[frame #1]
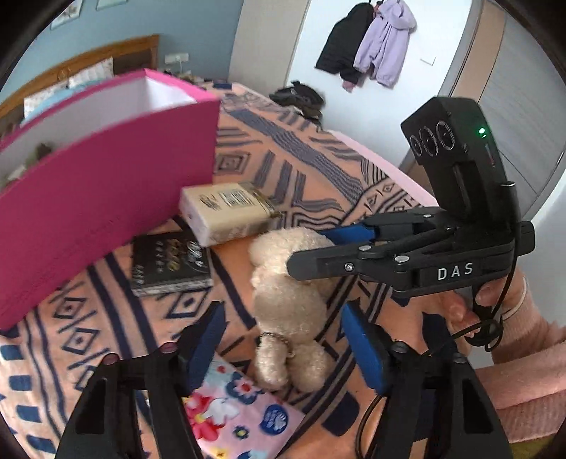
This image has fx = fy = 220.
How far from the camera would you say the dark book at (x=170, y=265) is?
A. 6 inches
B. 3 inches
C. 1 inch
A.

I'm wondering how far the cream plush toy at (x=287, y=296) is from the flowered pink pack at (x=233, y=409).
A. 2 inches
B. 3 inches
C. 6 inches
B.

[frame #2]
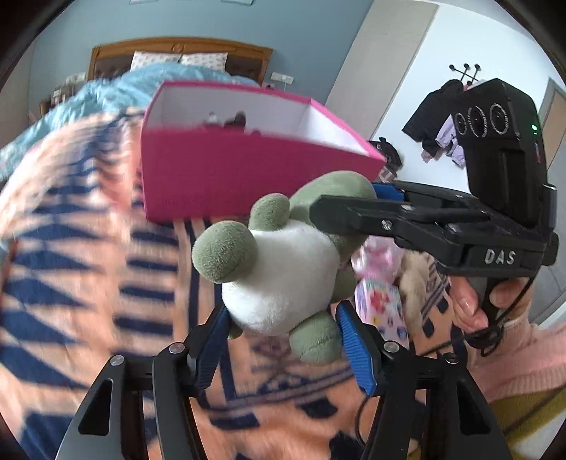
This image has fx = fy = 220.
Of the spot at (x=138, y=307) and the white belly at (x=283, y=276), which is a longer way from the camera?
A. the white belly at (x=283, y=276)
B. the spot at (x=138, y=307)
B.

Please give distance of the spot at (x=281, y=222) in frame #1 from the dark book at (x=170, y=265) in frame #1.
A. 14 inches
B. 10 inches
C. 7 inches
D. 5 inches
D.

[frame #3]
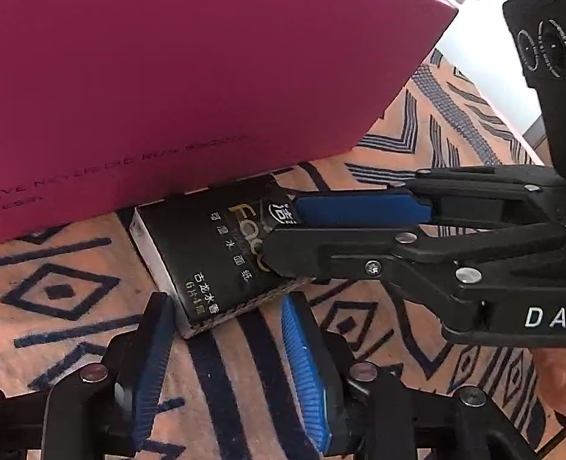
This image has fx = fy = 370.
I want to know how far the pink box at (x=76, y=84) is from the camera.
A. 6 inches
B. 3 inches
B.

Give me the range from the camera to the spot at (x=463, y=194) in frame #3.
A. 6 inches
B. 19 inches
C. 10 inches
A.

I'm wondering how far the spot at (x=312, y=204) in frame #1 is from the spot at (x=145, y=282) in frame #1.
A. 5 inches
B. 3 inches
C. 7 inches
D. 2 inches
C.

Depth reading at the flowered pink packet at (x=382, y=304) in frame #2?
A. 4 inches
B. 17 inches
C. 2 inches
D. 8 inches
D.

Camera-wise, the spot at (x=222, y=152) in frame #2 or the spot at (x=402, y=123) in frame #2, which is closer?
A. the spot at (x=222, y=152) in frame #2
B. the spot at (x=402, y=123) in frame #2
A.

